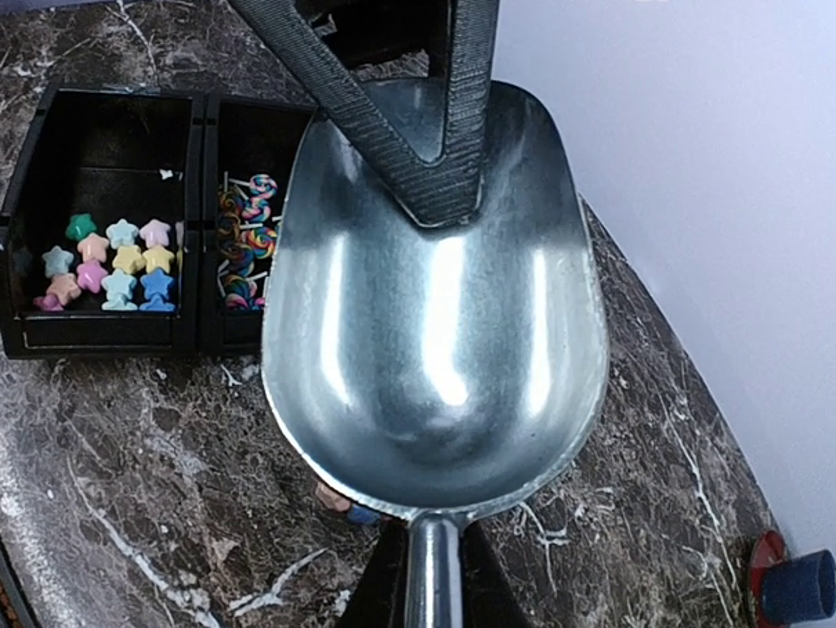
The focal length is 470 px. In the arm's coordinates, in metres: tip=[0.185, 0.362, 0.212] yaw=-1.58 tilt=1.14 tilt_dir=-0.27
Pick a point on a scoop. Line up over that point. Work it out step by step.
Scoop: pixel (437, 357)
Where the gripper would land: (265, 561)
Offset right in the image ≈ -0.001 m
Offset up in the image ≈ 0.042 m
Image right, in the arm's axes = (cos(yaw), sin(yaw)) = (cos(-1.58), sin(-1.58)) = (-0.009, -1.000)
Image up, in the arm's axes = (-sin(yaw), cos(yaw)) = (1.000, -0.009)
Move = offset right × image right + offset up × image up = -0.001 × (-0.009, -1.000) + 0.042 × (1.000, -0.009) = (0.042, 0.001) m
New position = tip + move = (0.185, 0.362) + (0.042, 0.001) = (0.227, 0.363) m
Distance to move = √(0.042² + 0.001²) = 0.042 m
Lined up before the move (within 0.02 m)? 0.042 ≥ 0.02, so no
